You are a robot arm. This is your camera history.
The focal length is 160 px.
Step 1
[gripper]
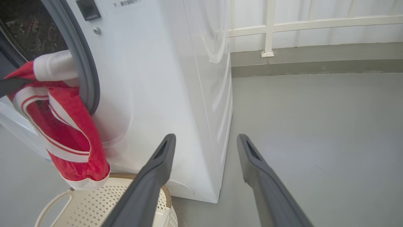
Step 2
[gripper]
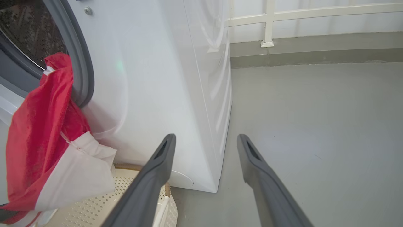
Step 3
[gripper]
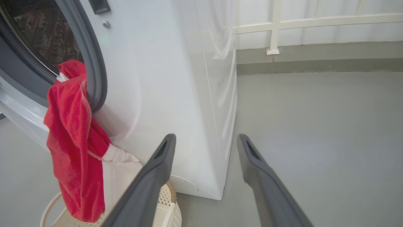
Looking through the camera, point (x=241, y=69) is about thirty-seven inches away.
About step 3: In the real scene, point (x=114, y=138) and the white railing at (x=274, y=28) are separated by thirty-nine inches, point to point.
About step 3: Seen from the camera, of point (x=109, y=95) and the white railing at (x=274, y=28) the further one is the white railing at (x=274, y=28).
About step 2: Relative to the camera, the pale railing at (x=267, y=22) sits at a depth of thirty-three inches.
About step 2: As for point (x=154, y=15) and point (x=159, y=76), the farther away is point (x=159, y=76).
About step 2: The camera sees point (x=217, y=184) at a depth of sixteen inches.
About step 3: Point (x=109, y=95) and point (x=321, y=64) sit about thirty-nine inches from each other.
